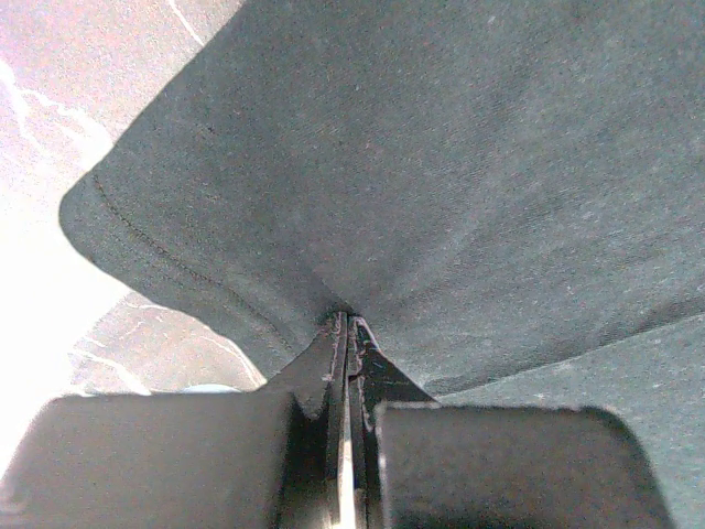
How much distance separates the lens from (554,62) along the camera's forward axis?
0.091 metres

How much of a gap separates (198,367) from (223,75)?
0.425ft

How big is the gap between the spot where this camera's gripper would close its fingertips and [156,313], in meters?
0.079

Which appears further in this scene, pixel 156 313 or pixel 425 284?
pixel 156 313

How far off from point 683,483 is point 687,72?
18.4 cm

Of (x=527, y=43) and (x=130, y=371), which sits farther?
(x=130, y=371)

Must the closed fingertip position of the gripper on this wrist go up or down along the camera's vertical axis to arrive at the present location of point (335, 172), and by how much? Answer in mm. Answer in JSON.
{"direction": "up", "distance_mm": 46}

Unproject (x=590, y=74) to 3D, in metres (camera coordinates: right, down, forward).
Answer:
(0.051, -0.042, 0.092)

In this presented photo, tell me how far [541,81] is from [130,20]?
0.313ft

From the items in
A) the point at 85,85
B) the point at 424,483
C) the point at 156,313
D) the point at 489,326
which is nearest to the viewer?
the point at 424,483

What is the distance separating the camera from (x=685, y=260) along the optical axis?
0.116 metres

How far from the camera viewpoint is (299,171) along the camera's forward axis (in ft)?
0.391

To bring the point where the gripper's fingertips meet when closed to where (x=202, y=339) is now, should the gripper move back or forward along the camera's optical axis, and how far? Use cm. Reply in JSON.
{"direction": "forward", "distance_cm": 2.7}

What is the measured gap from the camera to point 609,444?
3.2 cm

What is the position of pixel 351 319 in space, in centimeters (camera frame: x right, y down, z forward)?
(-0.1, 1.6, 13.9)

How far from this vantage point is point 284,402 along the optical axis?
0.123ft

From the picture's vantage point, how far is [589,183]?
0.107m

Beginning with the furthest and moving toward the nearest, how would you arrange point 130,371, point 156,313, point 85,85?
point 130,371
point 156,313
point 85,85

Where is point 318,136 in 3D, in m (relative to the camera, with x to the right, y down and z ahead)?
(-0.009, -0.034, 0.112)

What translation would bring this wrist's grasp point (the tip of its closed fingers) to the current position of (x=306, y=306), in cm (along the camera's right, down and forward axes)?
(-1.5, -0.6, 0.0)

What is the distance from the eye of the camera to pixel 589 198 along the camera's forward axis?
0.109 meters

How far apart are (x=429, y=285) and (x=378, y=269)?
0.017 meters

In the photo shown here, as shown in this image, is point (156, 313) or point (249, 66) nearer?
point (249, 66)

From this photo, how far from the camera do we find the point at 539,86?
95 millimetres

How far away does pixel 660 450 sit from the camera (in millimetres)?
174

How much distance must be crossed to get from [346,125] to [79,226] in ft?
0.320

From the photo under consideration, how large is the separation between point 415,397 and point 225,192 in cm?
8.2
